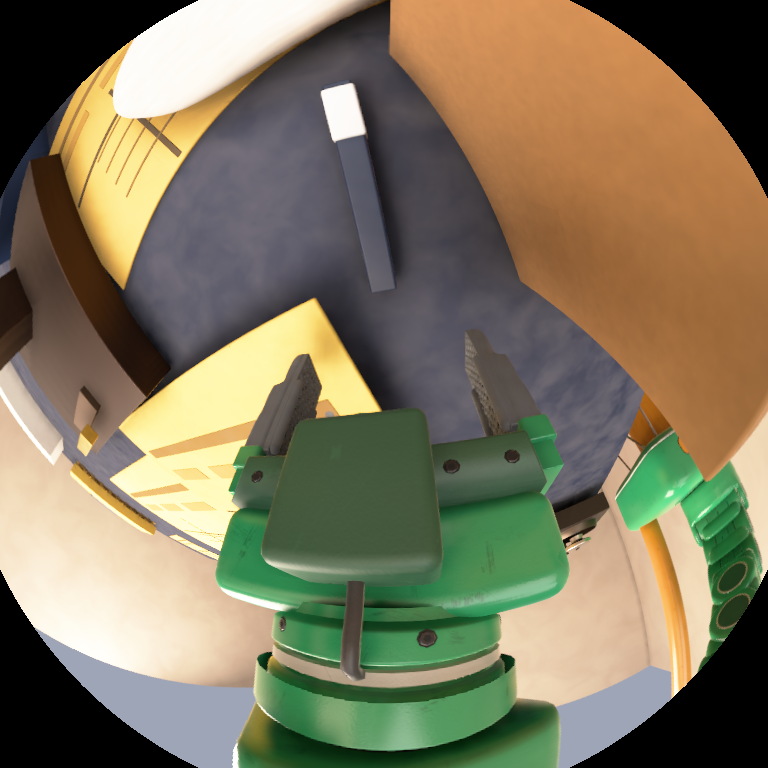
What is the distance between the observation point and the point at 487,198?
0.13 metres

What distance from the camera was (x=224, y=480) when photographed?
1.111 ft

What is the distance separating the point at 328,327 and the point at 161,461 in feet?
1.52

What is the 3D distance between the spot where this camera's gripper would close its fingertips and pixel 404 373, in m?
0.07

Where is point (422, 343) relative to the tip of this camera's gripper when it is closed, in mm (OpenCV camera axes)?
(29, -18, 50)

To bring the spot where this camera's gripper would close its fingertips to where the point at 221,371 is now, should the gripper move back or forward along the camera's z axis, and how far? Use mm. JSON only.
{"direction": "forward", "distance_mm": 32}

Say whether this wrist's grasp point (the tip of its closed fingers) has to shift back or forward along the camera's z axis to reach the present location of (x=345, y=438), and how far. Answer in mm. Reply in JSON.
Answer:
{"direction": "back", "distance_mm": 105}

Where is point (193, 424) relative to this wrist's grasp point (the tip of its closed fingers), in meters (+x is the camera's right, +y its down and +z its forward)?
(-0.230, 0.063, 0.089)

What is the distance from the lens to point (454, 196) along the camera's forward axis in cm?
13.4

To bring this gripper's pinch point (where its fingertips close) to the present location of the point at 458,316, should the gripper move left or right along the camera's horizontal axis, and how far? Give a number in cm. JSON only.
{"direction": "right", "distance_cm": 5.6}

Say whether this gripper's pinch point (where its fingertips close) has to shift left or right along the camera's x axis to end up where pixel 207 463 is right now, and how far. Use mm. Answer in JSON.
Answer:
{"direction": "left", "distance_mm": 266}

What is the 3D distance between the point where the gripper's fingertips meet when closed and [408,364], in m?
0.07

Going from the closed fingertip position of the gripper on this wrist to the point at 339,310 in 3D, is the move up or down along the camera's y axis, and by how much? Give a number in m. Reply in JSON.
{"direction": "up", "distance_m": 0.041}

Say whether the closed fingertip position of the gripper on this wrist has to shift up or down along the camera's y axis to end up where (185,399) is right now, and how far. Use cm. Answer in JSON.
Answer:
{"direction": "down", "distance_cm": 3.1}

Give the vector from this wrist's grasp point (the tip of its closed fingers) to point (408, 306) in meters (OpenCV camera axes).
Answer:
(0.016, -0.044, 0.030)

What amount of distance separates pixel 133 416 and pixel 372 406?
0.38 metres

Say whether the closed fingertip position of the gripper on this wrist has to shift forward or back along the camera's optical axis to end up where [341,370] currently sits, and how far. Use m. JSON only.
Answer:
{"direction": "forward", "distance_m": 0.026}

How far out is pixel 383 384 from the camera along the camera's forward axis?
235mm

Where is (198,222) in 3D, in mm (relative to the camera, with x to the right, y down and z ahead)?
(-144, -125, 135)

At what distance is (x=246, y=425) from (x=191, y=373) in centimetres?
7.7
